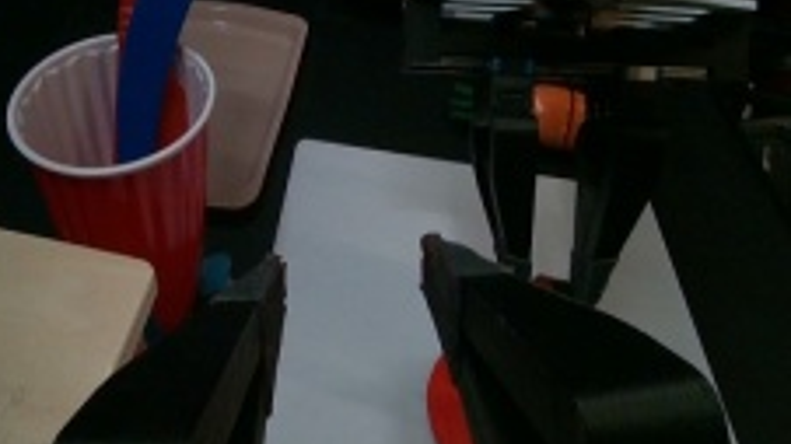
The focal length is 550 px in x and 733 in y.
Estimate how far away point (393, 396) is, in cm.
29.8
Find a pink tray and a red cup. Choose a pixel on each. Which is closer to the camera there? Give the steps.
Pink tray: at (253, 54), depth ~ 49.1 cm
Red cup: at (61, 117), depth ~ 28.5 cm
Depths: 28.5 < 49.1
Closer: red cup
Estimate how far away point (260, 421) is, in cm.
11.8
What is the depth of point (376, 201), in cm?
38.8
